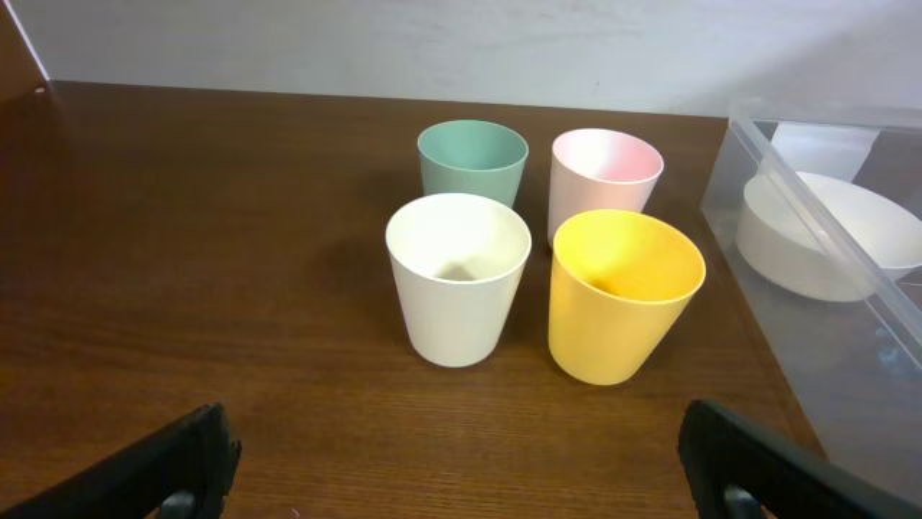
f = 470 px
> How far left/right must the TCP travel to sit in line with the pink plastic cup @ (607, 165) (cm)?
right 11.1 cm
> In the direction the fingers point, how far is the pink plastic cup @ (607, 165) ahead of the jaws (cm)?
about 28.6 cm
> How far are you from the yellow plastic cup @ (628, 264)? Measure from the fingertips. Answer in cm.
about 22.0 cm
> In the approach direction, what's the distance between the fingertips and the green cup @ (471, 150) (cm)?
about 29.7 cm
> Is the green cup @ (471, 150) within 3 cm of the gripper's line of approach?
yes
